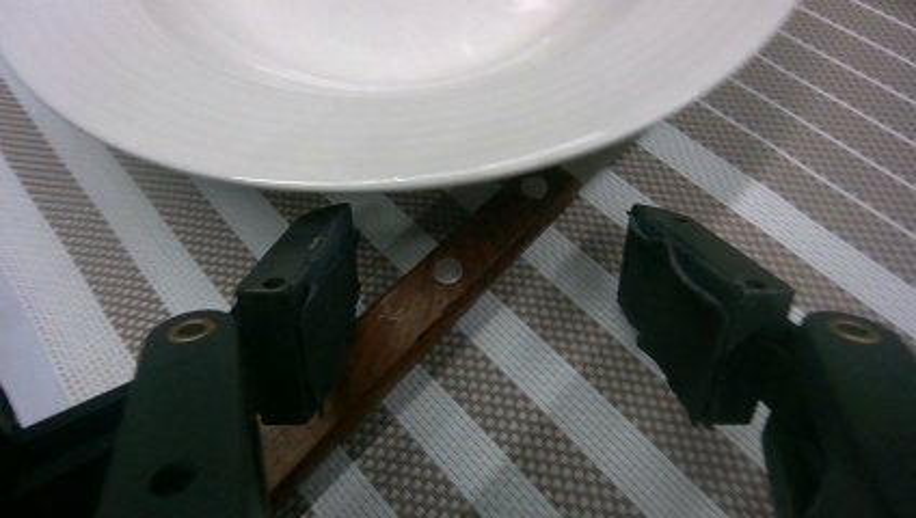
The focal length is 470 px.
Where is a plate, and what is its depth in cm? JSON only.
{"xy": [284, 93], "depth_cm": 10.1}
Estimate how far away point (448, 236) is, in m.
0.11
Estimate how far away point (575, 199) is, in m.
0.12
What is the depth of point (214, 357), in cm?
6.1
